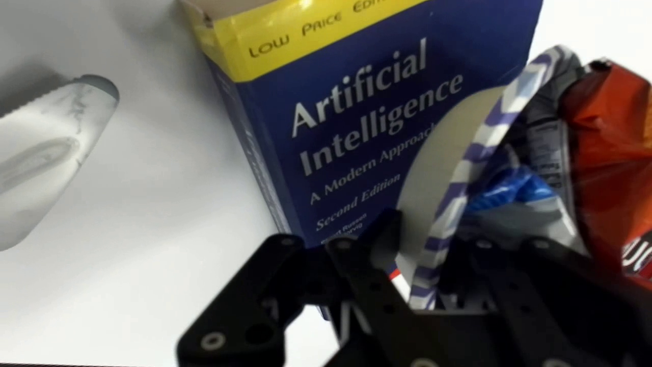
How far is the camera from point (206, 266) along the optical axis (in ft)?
0.818

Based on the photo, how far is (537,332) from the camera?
0.079 metres

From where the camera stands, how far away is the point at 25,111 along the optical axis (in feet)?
0.428

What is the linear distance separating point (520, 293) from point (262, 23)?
11.7 centimetres

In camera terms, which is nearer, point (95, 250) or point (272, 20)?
point (272, 20)

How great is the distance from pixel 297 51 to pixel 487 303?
110 millimetres

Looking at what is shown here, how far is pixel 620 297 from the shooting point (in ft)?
0.324

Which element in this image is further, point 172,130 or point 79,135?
point 172,130

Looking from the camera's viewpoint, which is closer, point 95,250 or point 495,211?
point 495,211

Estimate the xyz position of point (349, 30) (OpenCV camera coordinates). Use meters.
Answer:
(0.009, -0.064, 0.155)

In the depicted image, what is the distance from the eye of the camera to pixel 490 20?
200 millimetres

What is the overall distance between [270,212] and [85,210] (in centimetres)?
10.7

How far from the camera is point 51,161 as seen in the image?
0.479 ft

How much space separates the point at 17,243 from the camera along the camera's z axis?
17.0 cm

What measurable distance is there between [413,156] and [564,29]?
8.63 inches

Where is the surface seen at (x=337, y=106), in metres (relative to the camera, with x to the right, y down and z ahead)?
(0.005, -0.037, 0.175)

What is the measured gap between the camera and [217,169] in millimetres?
212

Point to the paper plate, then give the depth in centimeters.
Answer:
(452, 195), 12.0 centimeters
